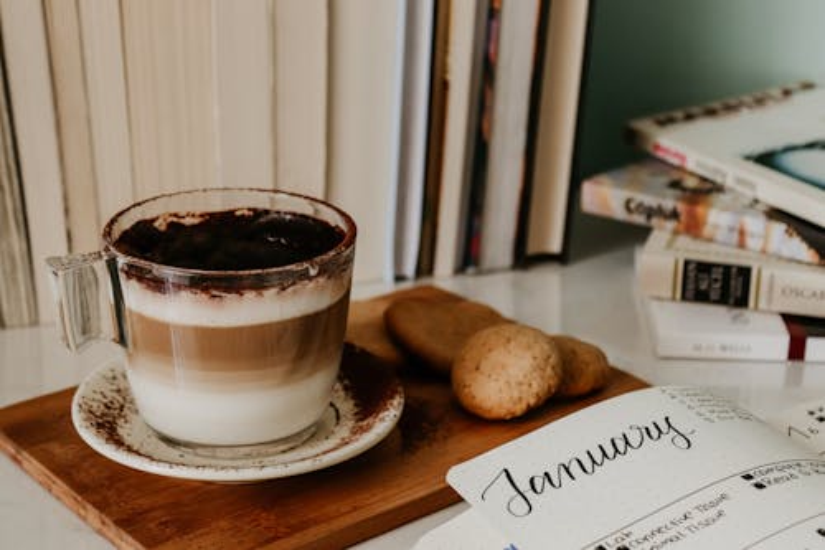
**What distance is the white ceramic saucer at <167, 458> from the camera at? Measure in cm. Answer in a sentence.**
Looking through the camera, the white ceramic saucer at <167, 458> is about 71.0 cm away.

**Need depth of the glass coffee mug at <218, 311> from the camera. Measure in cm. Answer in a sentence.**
The glass coffee mug at <218, 311> appears at a camera distance of 68.9 cm.

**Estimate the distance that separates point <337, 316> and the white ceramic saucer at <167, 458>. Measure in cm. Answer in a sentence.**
Point <337, 316> and the white ceramic saucer at <167, 458> are 8.9 cm apart.

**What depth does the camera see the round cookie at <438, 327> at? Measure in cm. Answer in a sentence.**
The depth of the round cookie at <438, 327> is 84.6 cm.

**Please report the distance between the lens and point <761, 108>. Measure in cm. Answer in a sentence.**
Along the camera's viewing axis, point <761, 108> is 104.9 cm out.

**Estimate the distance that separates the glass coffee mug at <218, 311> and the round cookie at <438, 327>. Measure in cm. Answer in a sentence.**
The distance of the glass coffee mug at <218, 311> from the round cookie at <438, 327> is about 18.0 cm.

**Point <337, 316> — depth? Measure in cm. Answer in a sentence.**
The depth of point <337, 316> is 72.6 cm.

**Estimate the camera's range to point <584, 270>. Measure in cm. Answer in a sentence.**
Measured from the camera, point <584, 270> is 101.5 cm away.

